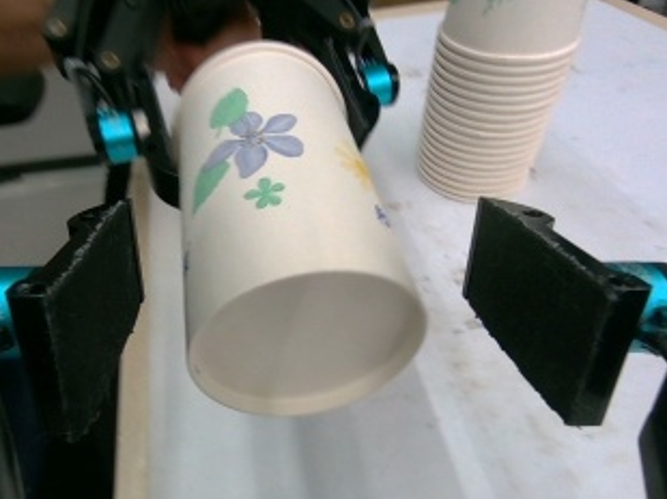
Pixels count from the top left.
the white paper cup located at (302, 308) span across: 0.046 metres
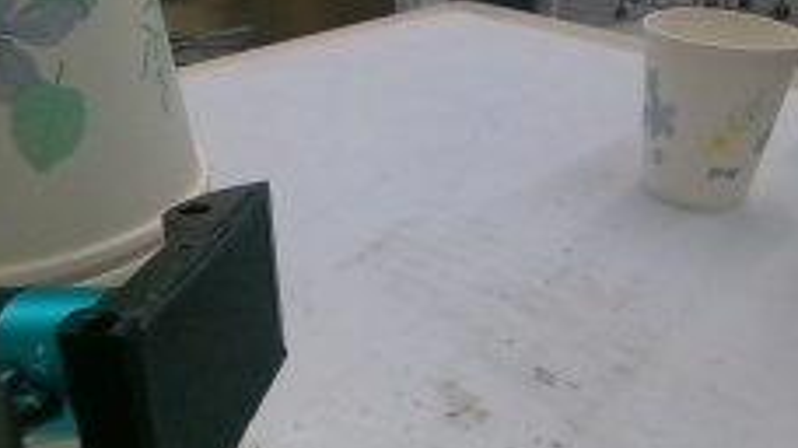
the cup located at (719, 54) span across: 0.058 metres
